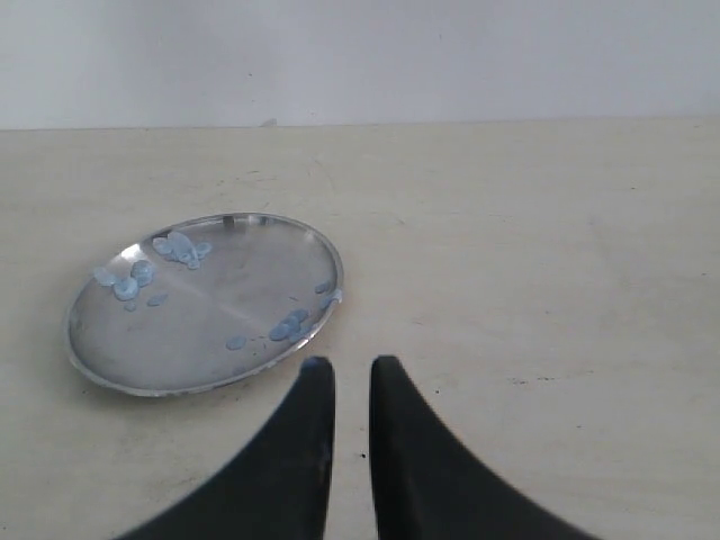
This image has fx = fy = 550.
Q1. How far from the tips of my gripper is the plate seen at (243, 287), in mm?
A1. 310 mm

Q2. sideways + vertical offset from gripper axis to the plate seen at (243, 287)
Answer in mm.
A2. left by 83 mm / down by 104 mm

